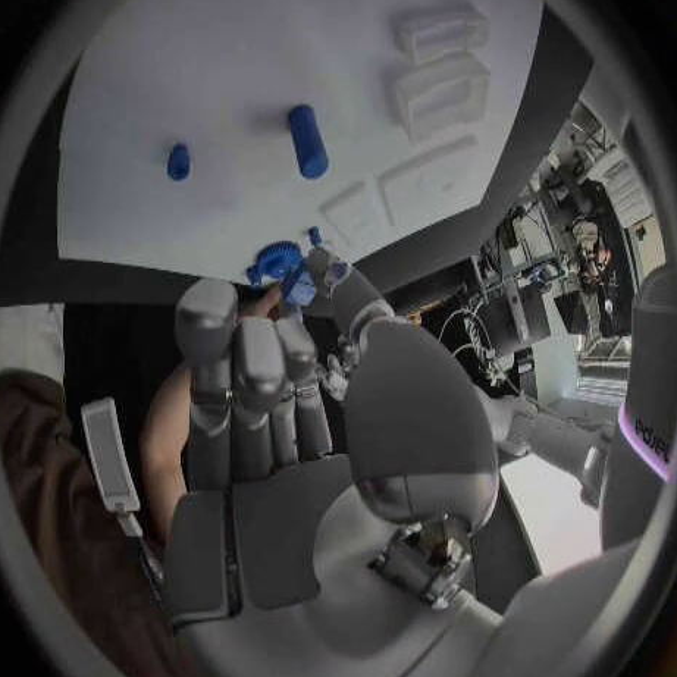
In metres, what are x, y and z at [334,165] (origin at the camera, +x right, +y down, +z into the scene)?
(-0.003, -0.116, 0.142)

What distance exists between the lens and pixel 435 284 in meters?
1.297

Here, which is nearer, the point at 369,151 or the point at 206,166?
the point at 206,166

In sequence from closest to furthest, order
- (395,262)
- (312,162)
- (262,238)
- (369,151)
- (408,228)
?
(312,162), (369,151), (262,238), (408,228), (395,262)

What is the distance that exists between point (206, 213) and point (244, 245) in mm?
65

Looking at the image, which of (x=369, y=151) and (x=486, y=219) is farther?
(x=486, y=219)

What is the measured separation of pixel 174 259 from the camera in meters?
0.158

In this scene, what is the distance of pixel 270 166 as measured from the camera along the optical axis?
0.120m

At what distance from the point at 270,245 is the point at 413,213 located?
0.195 meters

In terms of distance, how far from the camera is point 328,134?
0.365 ft

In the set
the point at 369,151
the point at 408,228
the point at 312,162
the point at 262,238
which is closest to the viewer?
the point at 312,162

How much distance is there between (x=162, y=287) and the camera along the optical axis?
190 millimetres

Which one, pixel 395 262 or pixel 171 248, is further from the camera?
pixel 395 262

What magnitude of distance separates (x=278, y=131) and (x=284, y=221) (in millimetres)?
97

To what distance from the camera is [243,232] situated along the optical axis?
0.178 meters

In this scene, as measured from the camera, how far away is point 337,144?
0.123m

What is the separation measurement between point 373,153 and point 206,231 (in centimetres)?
16.2

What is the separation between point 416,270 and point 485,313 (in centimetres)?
87.4

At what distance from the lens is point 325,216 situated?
8.11 inches

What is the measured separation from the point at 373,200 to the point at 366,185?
0.025m

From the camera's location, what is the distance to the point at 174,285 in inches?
7.87

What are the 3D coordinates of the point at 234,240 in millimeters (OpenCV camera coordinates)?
(-110, -84, 182)

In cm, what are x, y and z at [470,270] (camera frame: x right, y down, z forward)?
(85.0, -35.0, 108.2)
